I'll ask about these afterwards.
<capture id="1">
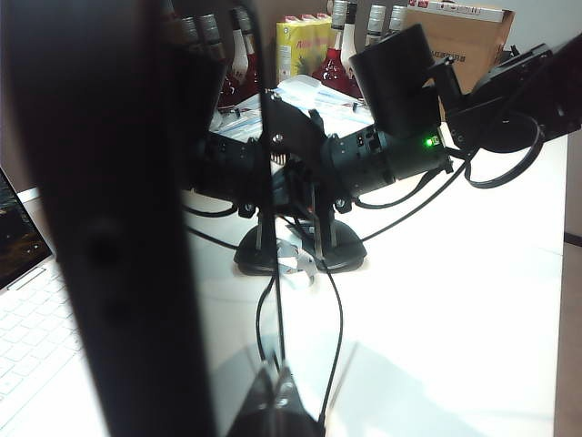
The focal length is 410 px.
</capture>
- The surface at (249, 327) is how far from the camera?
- 436 millimetres.
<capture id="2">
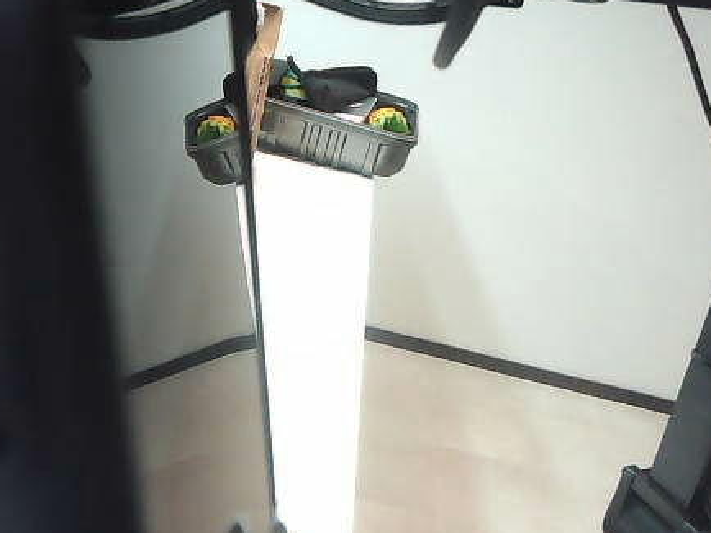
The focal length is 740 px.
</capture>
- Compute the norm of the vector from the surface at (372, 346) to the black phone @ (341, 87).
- 1018 millimetres.
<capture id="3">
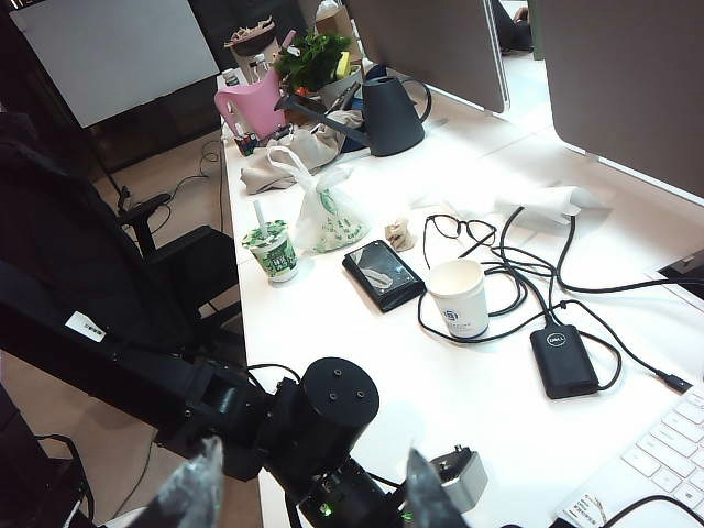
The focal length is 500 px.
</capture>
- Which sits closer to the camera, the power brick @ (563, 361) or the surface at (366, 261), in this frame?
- The power brick @ (563, 361).
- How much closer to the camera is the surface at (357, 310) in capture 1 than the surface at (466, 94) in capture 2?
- 1604 millimetres.
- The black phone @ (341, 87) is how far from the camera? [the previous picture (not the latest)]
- 1631 millimetres.
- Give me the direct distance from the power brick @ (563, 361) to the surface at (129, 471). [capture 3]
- 1694 millimetres.
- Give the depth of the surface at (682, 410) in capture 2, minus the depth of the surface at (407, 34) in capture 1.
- 120 millimetres.
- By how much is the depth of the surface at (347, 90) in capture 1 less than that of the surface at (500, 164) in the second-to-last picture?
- 1201 millimetres.
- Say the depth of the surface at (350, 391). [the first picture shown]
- 381 millimetres.
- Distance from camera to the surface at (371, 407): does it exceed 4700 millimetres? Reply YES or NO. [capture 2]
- NO.
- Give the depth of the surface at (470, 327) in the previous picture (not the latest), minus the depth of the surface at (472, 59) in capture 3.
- 1167 millimetres.
